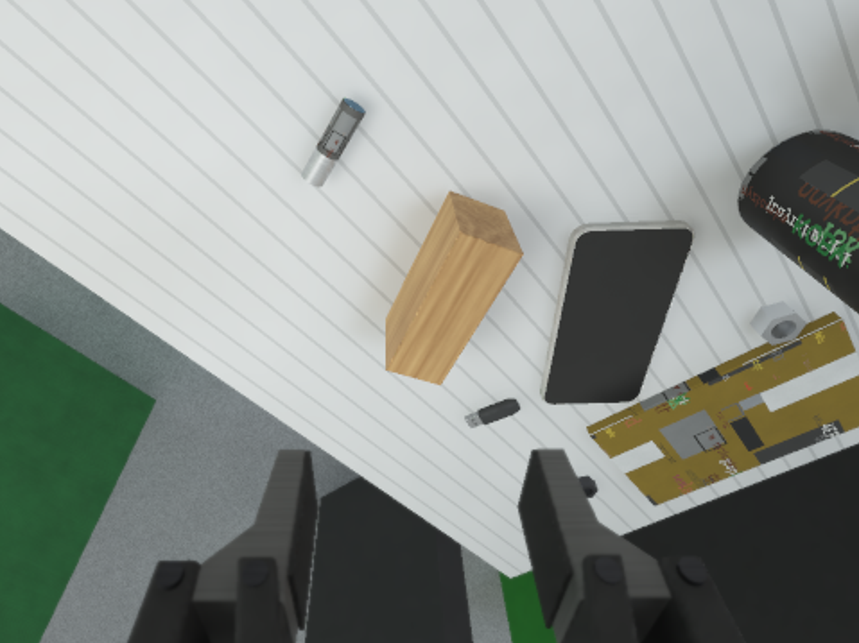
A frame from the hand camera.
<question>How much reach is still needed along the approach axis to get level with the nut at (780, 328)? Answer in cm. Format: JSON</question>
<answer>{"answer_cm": 20.5}</answer>
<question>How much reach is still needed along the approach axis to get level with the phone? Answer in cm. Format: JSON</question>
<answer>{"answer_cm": 20.2}</answer>
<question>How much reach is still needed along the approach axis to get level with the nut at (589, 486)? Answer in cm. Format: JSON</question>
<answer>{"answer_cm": 20.0}</answer>
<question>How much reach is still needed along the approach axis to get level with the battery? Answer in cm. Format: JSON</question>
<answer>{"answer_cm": 19.7}</answer>
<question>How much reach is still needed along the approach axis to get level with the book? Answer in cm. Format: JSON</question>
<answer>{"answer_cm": 20.1}</answer>
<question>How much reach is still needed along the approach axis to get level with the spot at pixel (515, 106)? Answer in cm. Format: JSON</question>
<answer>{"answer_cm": 21.1}</answer>
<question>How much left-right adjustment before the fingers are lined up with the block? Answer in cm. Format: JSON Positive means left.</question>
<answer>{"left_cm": -2.8}</answer>
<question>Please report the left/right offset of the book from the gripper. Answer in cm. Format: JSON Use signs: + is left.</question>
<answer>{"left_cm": -27.8}</answer>
